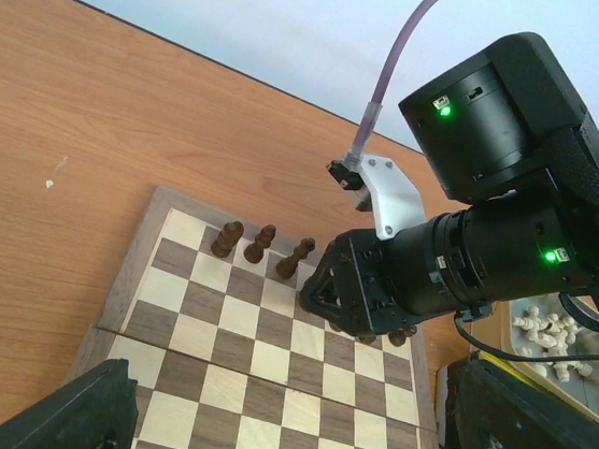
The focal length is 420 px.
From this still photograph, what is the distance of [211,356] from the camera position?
0.295 meters

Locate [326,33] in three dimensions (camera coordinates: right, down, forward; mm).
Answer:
(37, -261, 581)

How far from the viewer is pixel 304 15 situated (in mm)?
560

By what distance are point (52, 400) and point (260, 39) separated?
589 millimetres

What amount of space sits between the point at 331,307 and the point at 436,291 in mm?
95

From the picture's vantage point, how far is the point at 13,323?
0.877 ft

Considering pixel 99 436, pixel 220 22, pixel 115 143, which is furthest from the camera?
pixel 220 22

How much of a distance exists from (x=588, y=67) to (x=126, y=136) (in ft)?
2.148

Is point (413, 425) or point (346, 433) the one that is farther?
point (413, 425)

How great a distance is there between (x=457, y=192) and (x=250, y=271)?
0.199 metres

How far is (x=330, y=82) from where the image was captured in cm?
64.0

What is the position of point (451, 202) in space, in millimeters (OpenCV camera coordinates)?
(237, -34, 663)

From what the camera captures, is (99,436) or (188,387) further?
(188,387)

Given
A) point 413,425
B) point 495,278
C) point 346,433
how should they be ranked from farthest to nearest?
1. point 413,425
2. point 346,433
3. point 495,278

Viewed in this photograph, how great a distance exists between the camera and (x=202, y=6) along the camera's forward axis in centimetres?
54.8

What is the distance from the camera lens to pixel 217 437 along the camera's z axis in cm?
26.5

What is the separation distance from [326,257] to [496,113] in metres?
0.148

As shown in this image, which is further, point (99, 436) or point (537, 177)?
point (537, 177)

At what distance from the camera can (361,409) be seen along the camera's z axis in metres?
0.331

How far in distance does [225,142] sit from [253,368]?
27.2 cm

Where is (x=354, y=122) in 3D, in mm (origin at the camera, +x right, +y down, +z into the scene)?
(88, -164, 685)

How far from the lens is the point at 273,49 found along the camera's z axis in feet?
1.959

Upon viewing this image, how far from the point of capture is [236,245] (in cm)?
36.9
